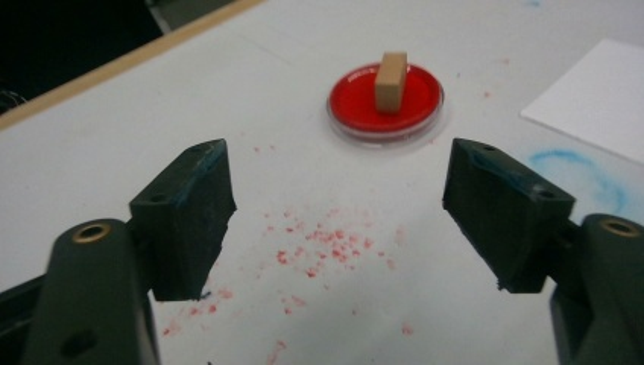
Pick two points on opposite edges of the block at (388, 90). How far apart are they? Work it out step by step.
Real span ≈ 4.1 cm
Opposite edges: (385, 113), (394, 51)
Span in pixels = √((394 - 385)² + (113 - 51)²) = 63 px
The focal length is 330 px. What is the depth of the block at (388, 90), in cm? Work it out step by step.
Distance from the camera = focal length · real span / span in pixels = 330 · 4.1 / 63 = 21.5 cm
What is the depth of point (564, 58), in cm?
23.8
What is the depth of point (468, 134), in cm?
20.8
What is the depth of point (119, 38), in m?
1.46
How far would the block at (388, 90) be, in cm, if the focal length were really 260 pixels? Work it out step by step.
Distance from the camera = focal length · real span / span in pixels = 260 · 4.1 / 63 = 16.9 cm
